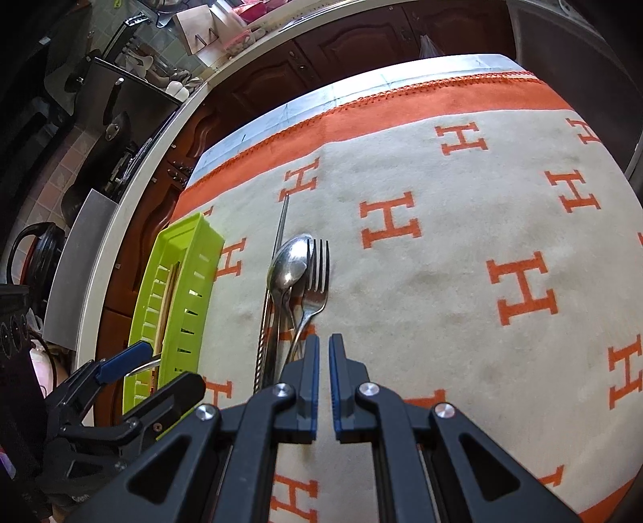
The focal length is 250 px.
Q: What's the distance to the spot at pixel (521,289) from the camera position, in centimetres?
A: 11.9 centimetres.
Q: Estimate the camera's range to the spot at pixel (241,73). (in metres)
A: 0.598 metres.
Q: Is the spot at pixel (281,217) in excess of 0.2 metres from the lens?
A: Yes.
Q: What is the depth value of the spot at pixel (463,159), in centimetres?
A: 17.0 centimetres.
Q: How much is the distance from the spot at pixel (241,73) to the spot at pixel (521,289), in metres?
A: 0.952 metres.
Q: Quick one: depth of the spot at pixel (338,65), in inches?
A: 23.1 inches.
